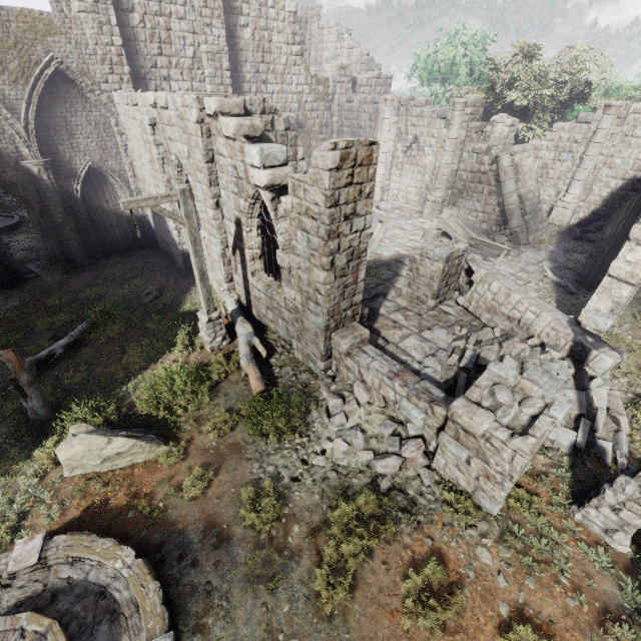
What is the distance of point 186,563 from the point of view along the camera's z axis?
5312 mm

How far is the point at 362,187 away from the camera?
21.3 ft

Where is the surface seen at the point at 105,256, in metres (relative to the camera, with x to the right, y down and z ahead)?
(-11.74, -3.48, 17.52)

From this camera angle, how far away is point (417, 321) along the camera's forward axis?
10711 millimetres

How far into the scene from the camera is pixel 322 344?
26.8 ft

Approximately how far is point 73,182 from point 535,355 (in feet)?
66.0

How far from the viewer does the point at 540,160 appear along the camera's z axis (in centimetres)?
1914

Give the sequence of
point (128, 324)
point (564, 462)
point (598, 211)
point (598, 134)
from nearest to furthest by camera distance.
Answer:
point (564, 462), point (128, 324), point (598, 134), point (598, 211)

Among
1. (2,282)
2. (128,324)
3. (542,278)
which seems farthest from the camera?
(2,282)

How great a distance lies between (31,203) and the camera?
14.4 meters

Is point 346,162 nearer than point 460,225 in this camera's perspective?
Yes

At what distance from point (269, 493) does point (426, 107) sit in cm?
2080

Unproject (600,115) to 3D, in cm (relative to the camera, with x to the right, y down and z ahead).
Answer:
(1434, -1049, 1642)

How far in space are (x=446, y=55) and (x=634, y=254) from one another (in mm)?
30624

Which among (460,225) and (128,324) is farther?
(460,225)

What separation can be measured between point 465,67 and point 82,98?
30949 mm

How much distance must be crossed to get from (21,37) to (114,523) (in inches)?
691

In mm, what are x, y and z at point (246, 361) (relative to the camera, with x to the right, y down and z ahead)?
(-1994, 1099, 8680)

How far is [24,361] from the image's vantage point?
33.1 ft

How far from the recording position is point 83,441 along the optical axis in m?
6.29

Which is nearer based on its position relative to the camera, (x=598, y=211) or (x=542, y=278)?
(x=542, y=278)

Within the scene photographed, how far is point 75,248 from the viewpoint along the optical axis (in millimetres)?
16250

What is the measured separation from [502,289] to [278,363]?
723cm
